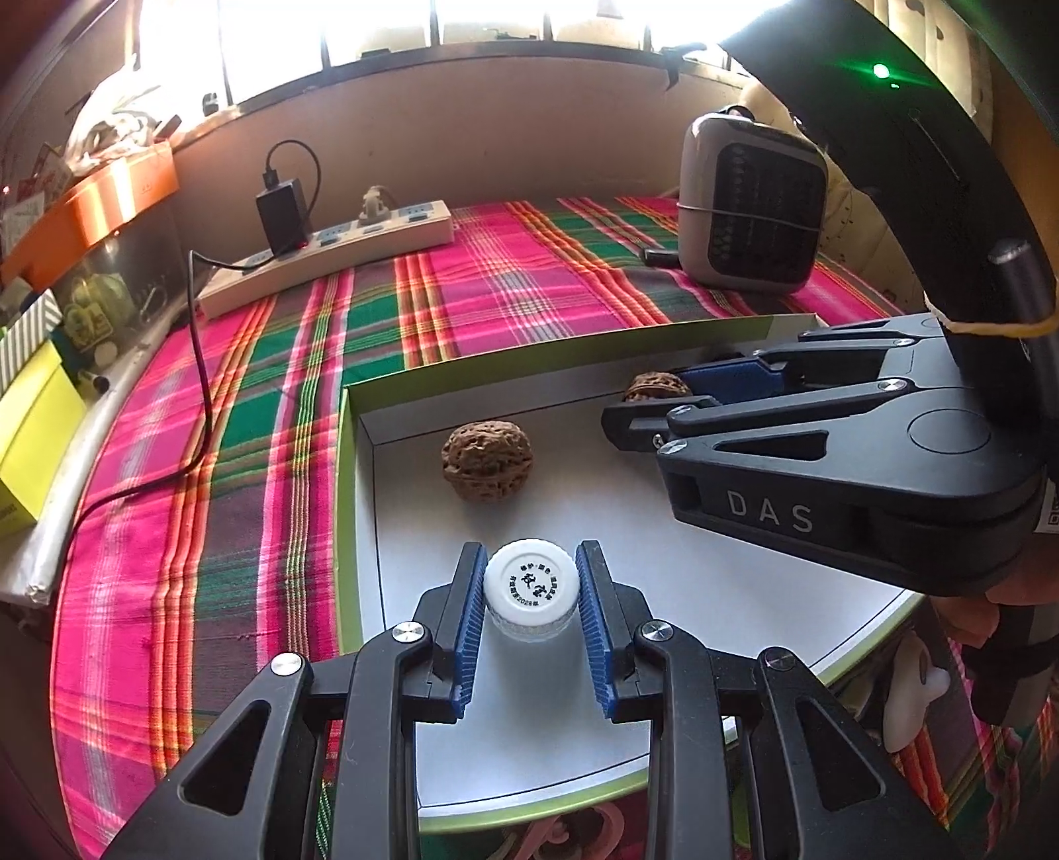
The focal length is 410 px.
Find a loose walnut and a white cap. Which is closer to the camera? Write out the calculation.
Loose walnut: pixel (488, 461), depth ≈ 13.4 cm
White cap: pixel (529, 583), depth ≈ 10.7 cm
Compare the depths: 10.7 < 13.4
Closer: white cap
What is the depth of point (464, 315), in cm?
23.8
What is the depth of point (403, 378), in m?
0.148
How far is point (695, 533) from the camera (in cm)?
13.8
